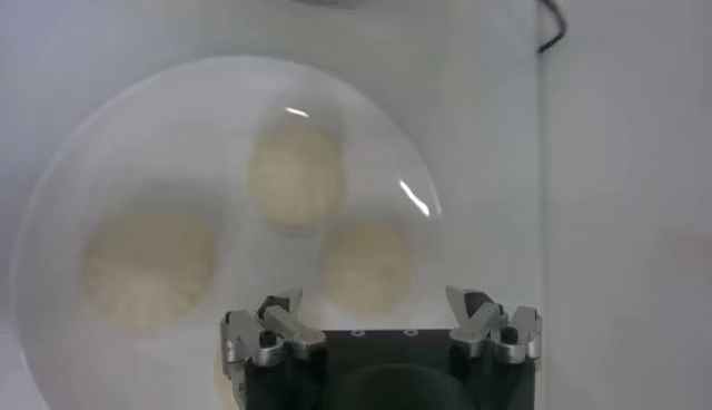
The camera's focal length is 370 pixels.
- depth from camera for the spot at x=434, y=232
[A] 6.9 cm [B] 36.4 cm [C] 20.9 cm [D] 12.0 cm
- [B] 36.4 cm
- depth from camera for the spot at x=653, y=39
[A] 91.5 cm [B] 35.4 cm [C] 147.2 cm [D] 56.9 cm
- [B] 35.4 cm
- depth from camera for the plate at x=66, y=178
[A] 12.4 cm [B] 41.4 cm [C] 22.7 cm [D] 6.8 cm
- [C] 22.7 cm
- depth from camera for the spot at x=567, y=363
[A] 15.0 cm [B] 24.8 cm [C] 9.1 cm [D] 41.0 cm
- [D] 41.0 cm
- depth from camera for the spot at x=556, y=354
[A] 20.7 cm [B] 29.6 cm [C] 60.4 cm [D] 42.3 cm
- [D] 42.3 cm
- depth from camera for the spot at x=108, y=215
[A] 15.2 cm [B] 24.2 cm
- [B] 24.2 cm
